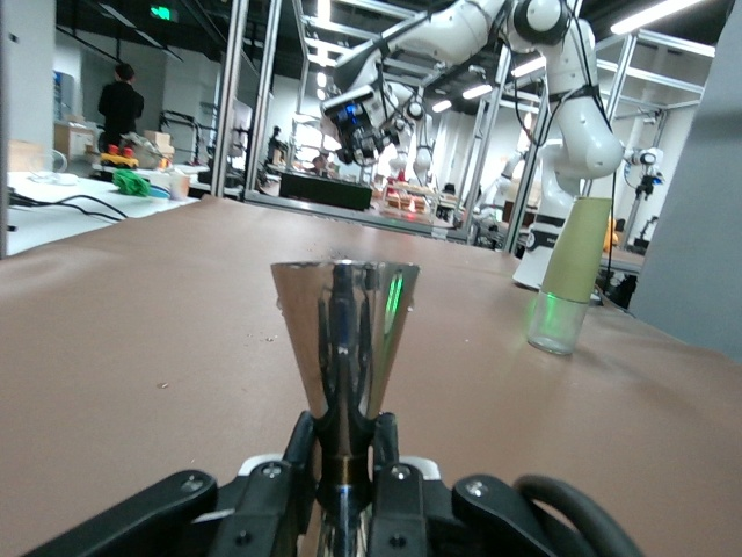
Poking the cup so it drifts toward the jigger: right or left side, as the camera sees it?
Right.
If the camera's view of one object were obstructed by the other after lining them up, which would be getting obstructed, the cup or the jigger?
The cup.
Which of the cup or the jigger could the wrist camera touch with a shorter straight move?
The jigger.
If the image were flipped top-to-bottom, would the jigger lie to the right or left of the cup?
Left.
